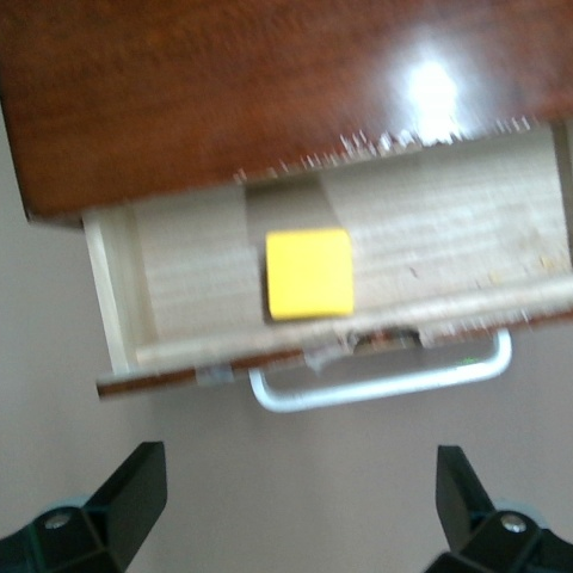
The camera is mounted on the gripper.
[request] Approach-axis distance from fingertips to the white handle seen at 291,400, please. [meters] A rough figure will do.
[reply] ~0.13 m
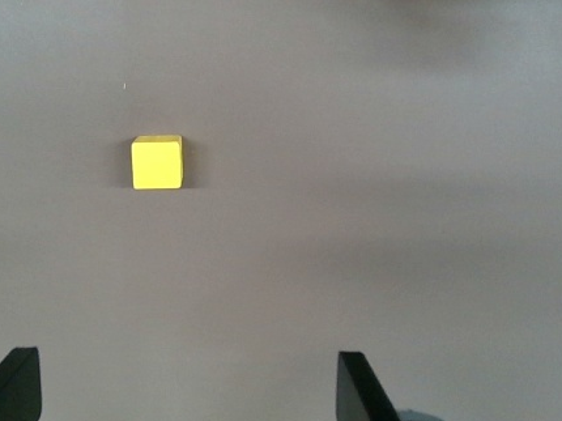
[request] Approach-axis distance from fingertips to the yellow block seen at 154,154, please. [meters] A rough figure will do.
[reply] ~0.36 m
